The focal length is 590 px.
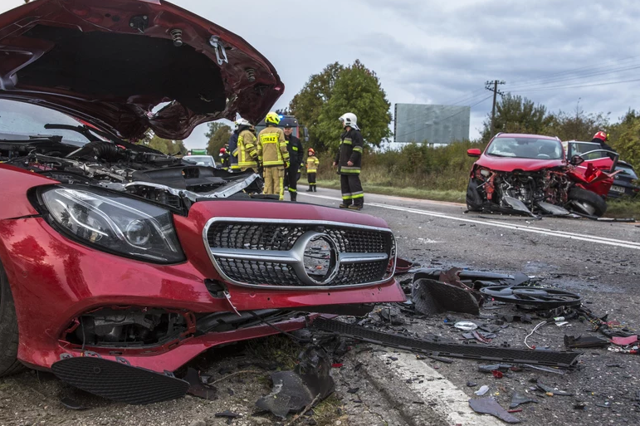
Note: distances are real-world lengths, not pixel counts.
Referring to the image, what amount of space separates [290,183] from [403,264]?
896cm

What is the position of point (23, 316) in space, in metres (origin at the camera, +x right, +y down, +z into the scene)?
(-1.10, 0.38, 2.12)

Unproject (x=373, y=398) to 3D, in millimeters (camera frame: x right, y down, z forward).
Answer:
(216, 745, 2380)

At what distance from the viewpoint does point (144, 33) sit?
2924mm

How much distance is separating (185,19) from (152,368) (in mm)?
1668

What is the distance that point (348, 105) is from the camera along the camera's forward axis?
49.5 meters

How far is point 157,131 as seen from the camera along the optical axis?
14.6 feet

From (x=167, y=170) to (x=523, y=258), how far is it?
13.0 feet

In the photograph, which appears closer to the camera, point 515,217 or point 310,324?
point 310,324

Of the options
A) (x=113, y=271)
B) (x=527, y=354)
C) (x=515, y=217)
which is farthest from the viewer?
(x=515, y=217)

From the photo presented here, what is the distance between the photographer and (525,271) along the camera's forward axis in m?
5.32

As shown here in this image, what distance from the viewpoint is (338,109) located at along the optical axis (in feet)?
164

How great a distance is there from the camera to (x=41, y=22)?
2.61 m

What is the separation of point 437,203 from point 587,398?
42.1ft

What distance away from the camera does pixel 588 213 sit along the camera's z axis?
36.4ft

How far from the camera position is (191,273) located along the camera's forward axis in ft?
7.37

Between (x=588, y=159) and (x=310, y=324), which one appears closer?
(x=310, y=324)

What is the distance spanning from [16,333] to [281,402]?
3.43 feet

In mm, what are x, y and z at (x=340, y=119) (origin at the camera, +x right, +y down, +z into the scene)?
(476, -2188, 13765)

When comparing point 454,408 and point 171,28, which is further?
point 171,28

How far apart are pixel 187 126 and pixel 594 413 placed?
330 centimetres

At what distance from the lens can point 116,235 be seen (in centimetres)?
218

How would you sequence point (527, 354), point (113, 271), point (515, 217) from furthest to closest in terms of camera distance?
1. point (515, 217)
2. point (527, 354)
3. point (113, 271)
